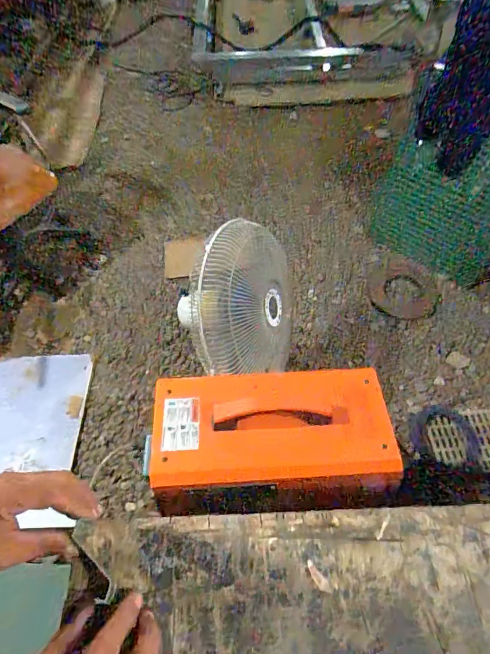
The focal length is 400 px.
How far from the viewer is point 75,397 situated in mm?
1318

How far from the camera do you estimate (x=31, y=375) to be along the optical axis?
1375mm

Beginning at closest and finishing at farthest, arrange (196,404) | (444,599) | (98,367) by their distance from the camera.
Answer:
(444,599) < (196,404) < (98,367)

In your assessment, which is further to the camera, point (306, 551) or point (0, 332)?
point (0, 332)

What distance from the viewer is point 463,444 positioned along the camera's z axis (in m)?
1.179

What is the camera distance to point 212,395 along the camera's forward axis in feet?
2.294

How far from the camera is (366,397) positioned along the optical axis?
0.675m

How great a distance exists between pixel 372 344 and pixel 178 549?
1.190 metres

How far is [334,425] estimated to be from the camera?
662mm

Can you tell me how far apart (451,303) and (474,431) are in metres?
0.455

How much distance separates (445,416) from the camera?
4.072ft

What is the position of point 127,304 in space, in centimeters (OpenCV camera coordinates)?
(-43.6, -8.3, 150.0)

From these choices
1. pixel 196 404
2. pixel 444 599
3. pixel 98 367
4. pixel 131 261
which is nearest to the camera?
pixel 444 599

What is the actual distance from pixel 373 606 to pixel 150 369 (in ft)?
3.631

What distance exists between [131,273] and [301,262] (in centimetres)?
65.3

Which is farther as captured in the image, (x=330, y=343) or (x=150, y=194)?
(x=150, y=194)

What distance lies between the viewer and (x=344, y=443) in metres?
0.655

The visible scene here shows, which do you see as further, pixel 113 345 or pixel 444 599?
pixel 113 345

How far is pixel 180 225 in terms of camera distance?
170.4cm

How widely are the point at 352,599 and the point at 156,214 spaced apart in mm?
1592

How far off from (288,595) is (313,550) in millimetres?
43

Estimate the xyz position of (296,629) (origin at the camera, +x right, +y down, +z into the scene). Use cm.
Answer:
(4.4, 25.7, 34.5)

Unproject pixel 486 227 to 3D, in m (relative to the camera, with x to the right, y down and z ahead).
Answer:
(0.814, -0.334, 1.366)
